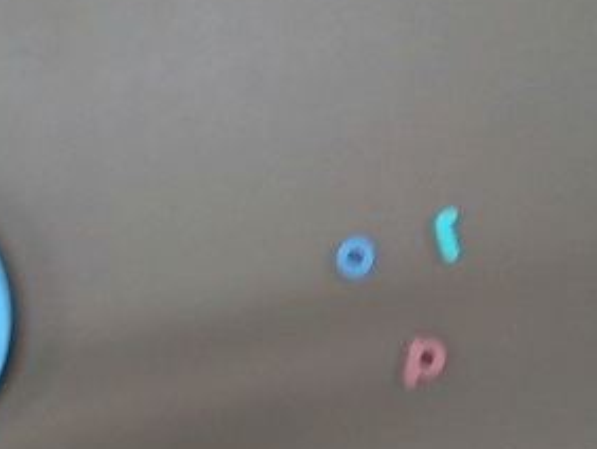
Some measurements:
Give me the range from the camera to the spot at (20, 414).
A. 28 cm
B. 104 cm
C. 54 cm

C. 54 cm

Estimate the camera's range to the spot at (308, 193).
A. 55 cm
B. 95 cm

A. 55 cm

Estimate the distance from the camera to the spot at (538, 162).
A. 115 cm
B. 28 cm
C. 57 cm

C. 57 cm

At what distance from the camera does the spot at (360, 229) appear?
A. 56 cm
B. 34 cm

A. 56 cm

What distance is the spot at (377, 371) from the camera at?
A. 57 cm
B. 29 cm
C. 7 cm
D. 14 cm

A. 57 cm

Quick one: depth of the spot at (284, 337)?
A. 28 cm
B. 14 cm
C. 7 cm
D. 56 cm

D. 56 cm

